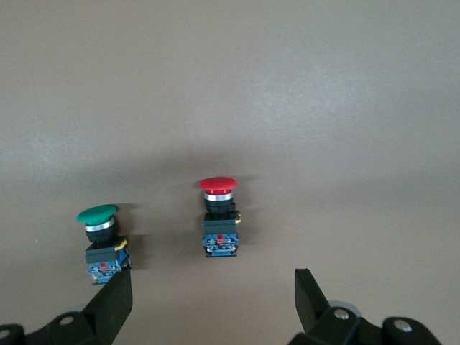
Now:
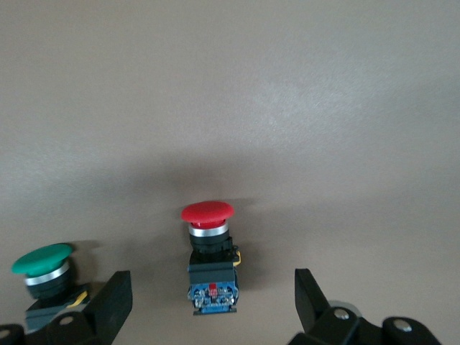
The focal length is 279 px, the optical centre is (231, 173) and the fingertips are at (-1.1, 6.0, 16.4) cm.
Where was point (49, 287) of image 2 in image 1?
[101, 234]
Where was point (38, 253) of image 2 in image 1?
[93, 210]
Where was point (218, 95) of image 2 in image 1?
[228, 98]
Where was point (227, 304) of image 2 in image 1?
[230, 250]
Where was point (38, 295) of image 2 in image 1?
[94, 239]
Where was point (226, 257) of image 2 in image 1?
[230, 217]
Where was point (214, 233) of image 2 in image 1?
[222, 199]
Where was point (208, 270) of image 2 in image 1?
[217, 225]
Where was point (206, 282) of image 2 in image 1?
[215, 233]
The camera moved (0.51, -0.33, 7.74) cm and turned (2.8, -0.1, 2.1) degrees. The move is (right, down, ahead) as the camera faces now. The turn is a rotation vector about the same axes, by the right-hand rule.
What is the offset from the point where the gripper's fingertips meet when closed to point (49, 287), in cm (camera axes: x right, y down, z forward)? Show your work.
Same point in image 1: (101, 234)
Lens distortion: small
Without the rotation = (101, 234) rotated by (-2.8, 0.1, -2.1) degrees = (103, 253)
Disparity in x = 103 - 49 = 54 px
Pixels from centre = 103 - 231 = -128 px
Depth = (focal length * move right - pixels from centre * move ahead) / disparity = (279 * 0.51 - (-128) * 7.74) / 54 = (142.29 - (-990.72)) / 54 = 1133.01 / 54 = 21.0 cm
Right of the camera ≈ -13.9 cm
Down from the camera ≈ 8.6 cm
From the fingertips = (right, down, depth) - fingertips = (-13.9, 8.6, 21.0) - (-1.1, 6.0, 16.4) = (-12.8, 2.6, 4.6) cm
If I closed now, would that point be between the fingertips? no
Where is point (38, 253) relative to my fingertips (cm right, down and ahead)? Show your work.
Same point in image 1: (93, 210)
Lens distortion: small
Without the rotation = (93, 210) rotated by (-2.8, 0.1, -2.1) degrees = (94, 229)
Disparity in x = 94 - 38 = 56 px
Pixels from centre = 94 - 231 = -137 px
Depth = (focal length * move right - pixels from centre * move ahead) / disparity = (279 * 0.51 - (-137) * 7.74) / 56 = (142.29 - (-1060.38)) / 56 = 1202.67 / 56 = 21.5 cm
Right of the camera ≈ -15.1 cm
Down from the camera ≈ 6.2 cm
From the fingertips = (right, down, depth) - fingertips = (-15.1, 6.2, 21.5) - (-1.1, 6.0, 16.4) = (-14.0, 0.2, 5.1) cm
If I closed now, would that point be between the fingertips? no
